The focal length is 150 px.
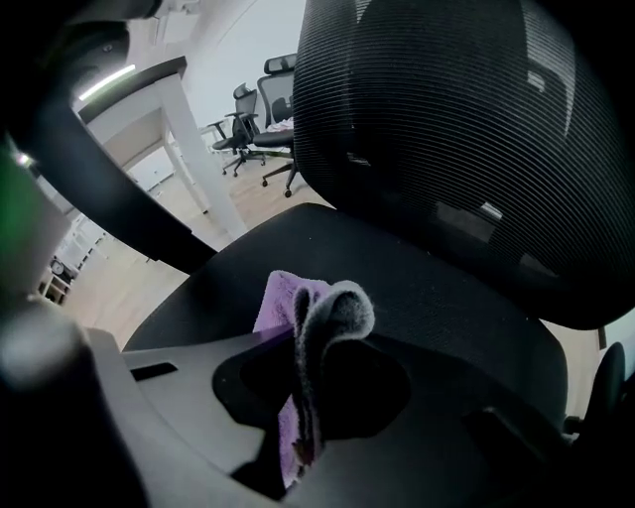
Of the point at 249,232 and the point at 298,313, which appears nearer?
the point at 298,313

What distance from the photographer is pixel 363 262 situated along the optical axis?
0.510 feet

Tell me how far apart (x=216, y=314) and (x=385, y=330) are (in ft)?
0.487

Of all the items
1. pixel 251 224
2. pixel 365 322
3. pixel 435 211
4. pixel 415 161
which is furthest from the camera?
pixel 251 224

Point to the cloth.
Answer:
(298, 327)

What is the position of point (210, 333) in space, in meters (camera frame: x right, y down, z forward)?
(-0.095, 0.071, 0.105)

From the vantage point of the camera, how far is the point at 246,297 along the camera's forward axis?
0.419 ft

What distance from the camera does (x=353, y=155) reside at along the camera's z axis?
137mm

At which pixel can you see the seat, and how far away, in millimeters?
(417, 288), 133 millimeters

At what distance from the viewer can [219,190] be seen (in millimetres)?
323

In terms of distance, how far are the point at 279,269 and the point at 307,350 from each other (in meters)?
0.085

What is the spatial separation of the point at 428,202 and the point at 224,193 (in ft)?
1.395

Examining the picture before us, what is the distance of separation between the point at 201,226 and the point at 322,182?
4.144 ft

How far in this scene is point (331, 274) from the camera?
14.6cm

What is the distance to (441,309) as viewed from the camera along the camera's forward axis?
0.115m

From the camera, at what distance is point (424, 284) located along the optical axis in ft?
0.445

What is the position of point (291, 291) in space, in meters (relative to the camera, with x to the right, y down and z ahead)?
(-0.022, 0.031, 0.116)

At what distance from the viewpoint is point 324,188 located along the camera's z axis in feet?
0.690

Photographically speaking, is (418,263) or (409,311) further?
(418,263)
